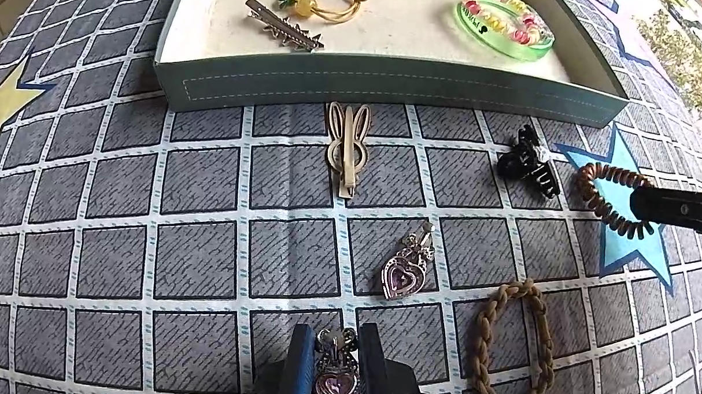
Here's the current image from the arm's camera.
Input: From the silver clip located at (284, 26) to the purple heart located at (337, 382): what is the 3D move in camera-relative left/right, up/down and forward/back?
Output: 3.2 cm right / 18.1 cm down / 5.5 cm back.
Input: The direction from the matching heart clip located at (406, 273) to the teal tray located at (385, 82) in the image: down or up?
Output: Up.
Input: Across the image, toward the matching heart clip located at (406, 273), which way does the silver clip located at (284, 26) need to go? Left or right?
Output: Right.
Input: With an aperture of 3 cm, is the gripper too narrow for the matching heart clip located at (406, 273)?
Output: Nope.
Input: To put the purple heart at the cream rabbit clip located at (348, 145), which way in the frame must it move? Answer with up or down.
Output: Up.
